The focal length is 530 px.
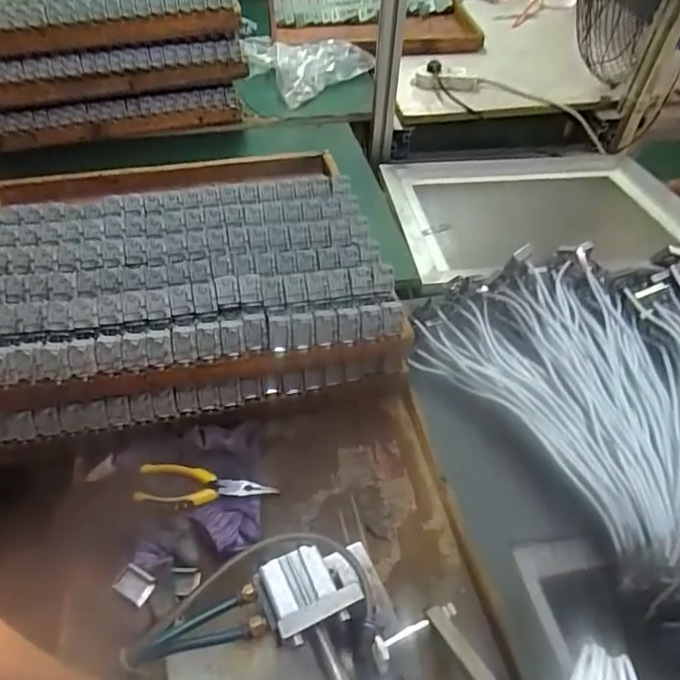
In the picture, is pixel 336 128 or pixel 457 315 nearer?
pixel 457 315

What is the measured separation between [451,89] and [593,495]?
969 mm

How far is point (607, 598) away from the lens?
559 mm

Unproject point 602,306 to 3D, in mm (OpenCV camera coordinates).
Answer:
(339, -42, 711)

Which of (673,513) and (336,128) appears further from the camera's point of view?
(336,128)

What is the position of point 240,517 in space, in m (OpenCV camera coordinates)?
(-0.103, 0.182, 0.534)

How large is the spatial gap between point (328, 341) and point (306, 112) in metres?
0.82

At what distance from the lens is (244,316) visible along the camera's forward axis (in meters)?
0.53

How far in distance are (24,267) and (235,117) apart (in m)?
0.65

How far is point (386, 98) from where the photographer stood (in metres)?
1.11

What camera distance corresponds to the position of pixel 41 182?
751 millimetres

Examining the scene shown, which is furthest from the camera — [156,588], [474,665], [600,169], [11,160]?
[600,169]

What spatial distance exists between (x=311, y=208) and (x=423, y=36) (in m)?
0.93

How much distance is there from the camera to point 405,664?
0.44m

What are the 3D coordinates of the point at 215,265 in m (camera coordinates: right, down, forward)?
(-0.138, -0.082, 0.579)

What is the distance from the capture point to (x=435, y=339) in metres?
0.68

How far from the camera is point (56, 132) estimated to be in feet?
3.22

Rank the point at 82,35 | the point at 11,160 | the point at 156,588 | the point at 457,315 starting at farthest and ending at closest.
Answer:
the point at 11,160 → the point at 82,35 → the point at 457,315 → the point at 156,588

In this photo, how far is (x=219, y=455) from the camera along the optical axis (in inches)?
22.45

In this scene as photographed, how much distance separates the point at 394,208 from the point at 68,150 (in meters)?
0.64

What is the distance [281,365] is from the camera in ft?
1.81

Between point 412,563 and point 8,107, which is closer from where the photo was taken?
point 412,563

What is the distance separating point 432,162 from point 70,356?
0.85 metres
